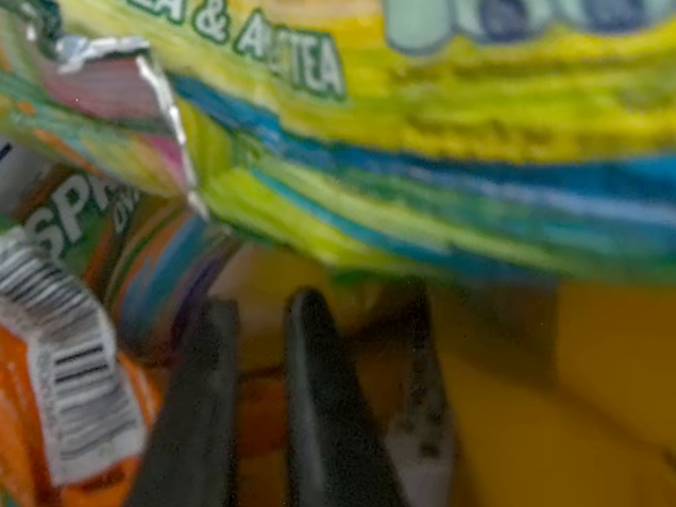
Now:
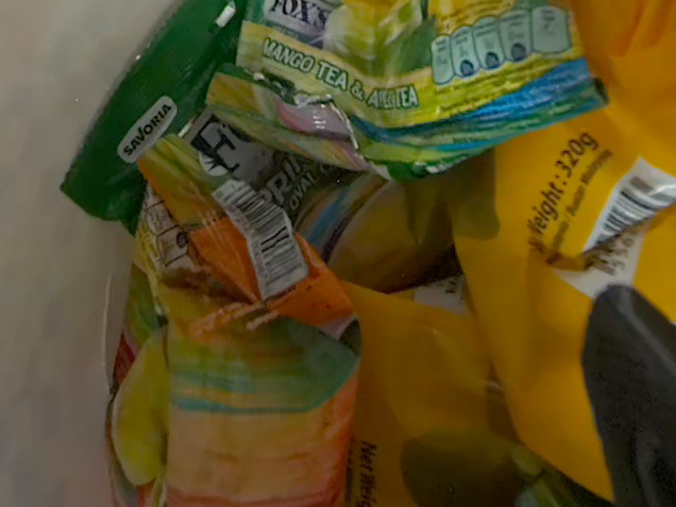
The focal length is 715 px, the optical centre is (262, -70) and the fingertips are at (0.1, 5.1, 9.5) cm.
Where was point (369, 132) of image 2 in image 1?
[237, 123]
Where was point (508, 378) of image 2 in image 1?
out of view
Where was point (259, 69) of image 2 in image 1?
out of view
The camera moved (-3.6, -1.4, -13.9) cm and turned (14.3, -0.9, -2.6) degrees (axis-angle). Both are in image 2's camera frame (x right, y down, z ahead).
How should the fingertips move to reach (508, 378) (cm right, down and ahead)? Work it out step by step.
Match in image 1: out of view, so can't triangulate
Estimated depth ≈ 18.5 cm
Right of the camera ≈ 6.4 cm
Down from the camera ≈ 10.8 cm
From the fingertips = (right, down, depth) − fingertips = (6.4, 10.8, 18.5) − (0.1, 5.1, 9.5) = (6.3, 5.7, 9.0) cm
Is that point where the fingertips would close? no
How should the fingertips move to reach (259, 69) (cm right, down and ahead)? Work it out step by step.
Match in image 1: out of view, so can't triangulate
Estimated depth ≈ 24.1 cm
Right of the camera ≈ -0.1 cm
Down from the camera ≈ 4.4 cm
From the fingertips = (right, down, depth) − fingertips = (-0.1, 4.4, 24.1) − (0.1, 5.1, 9.5) = (-0.2, -0.7, 14.6) cm
Is that point where the fingertips would close? no
